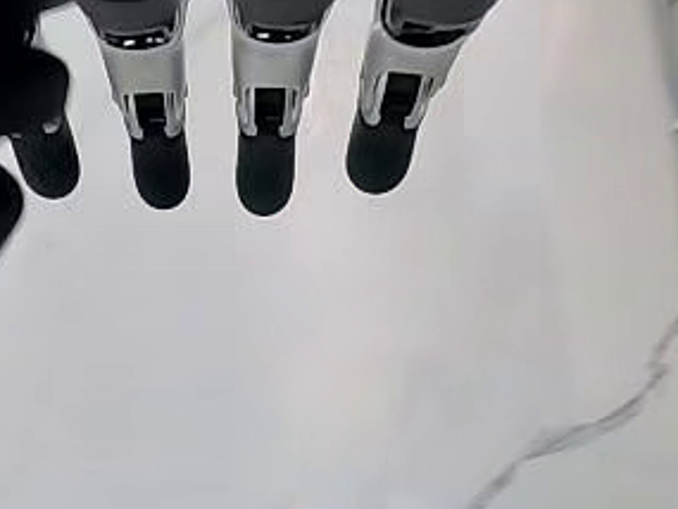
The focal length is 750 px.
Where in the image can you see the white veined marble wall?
(429, 467)

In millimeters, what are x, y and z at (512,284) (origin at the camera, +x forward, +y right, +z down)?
(580, 123, 23)

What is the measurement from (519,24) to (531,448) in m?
0.317

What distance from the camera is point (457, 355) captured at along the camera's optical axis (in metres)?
0.564

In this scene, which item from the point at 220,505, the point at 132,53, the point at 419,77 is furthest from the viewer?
the point at 220,505

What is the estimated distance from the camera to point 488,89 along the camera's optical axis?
61.0 cm

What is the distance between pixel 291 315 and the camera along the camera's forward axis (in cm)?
55.3

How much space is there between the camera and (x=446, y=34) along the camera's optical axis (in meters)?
0.159

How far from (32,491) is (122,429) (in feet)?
0.254

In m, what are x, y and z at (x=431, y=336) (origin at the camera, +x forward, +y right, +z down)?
(0.564, 0.065, 0.061)

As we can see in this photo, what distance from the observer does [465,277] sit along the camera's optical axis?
1.896 ft

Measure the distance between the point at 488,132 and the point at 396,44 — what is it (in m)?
0.455

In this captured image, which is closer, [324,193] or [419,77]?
[419,77]

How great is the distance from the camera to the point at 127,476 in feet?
1.661

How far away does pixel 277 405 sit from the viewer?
1.756 ft

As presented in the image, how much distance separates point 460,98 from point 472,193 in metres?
0.074

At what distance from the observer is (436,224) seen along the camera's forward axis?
0.584 meters

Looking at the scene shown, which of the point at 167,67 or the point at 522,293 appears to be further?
the point at 522,293
